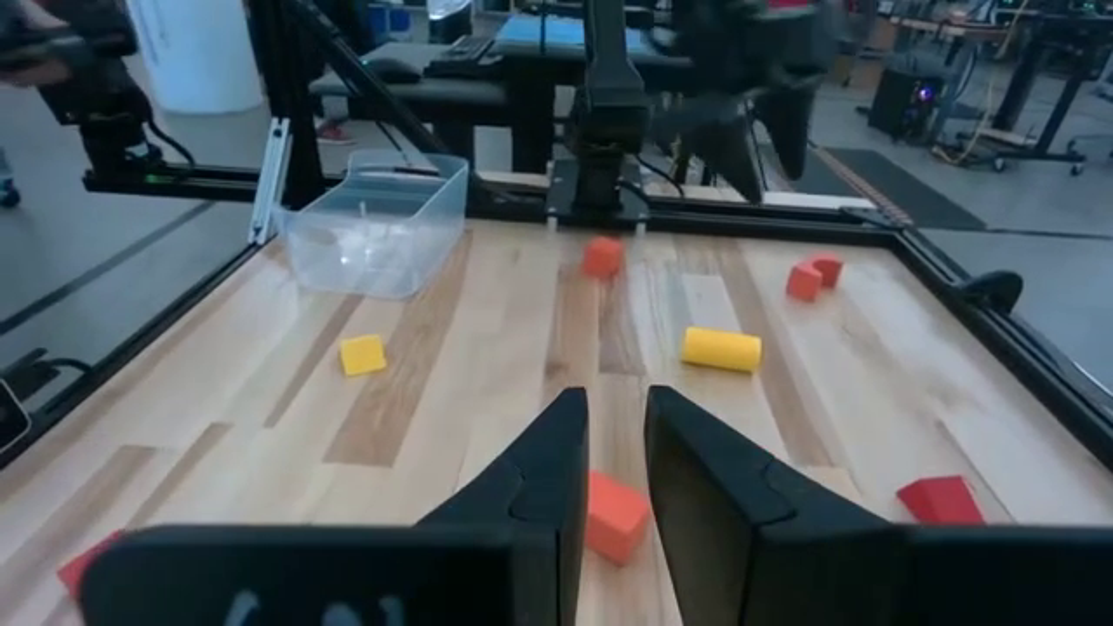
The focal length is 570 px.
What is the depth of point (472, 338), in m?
0.49
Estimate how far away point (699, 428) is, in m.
0.09
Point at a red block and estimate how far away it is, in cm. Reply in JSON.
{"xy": [936, 498], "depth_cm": 33.8}
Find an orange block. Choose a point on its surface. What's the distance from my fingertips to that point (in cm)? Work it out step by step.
Where the fingertips would meet: pixel (618, 413), depth ≈ 10.9 cm
Orange block: pixel (616, 503), depth ≈ 31.1 cm
Forward = object depth - fingertip depth = 31.1 - 10.9 = 20.2 cm
Right of the fingertips ≈ 1.9 cm
Down from the fingertips ≈ 8.4 cm
Total distance = sqrt(forward^2 + right^2 + down^2) = sqrt(20.2^2 + 1.9^2 + 8.4^2) = 22.0 cm
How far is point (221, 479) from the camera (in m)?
0.34
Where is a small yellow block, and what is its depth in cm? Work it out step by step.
Pixel: (360, 348)
Edge pixels: (341, 358), (384, 352)
Apparent span = sqrt((384 - 341)^2 + (358 - 352)^2) = 43 px
Physical span ≈ 3.3 cm
Depth = focal length * physical span / apparent span = 570 * 3.3 / 43 = 43.7 cm
